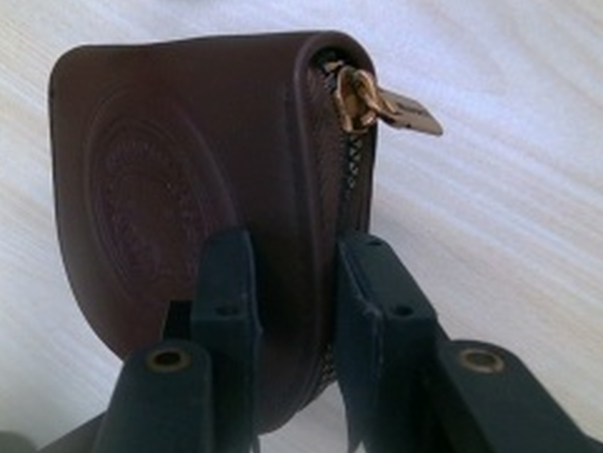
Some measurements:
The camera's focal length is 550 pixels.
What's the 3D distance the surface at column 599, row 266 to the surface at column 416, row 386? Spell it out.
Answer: sixteen centimetres
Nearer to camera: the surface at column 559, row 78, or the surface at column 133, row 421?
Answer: the surface at column 133, row 421
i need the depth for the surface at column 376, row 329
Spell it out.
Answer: eight centimetres
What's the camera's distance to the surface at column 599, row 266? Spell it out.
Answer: twenty-one centimetres
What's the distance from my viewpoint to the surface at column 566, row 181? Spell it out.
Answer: twenty centimetres
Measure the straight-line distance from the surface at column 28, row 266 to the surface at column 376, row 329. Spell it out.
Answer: nineteen centimetres
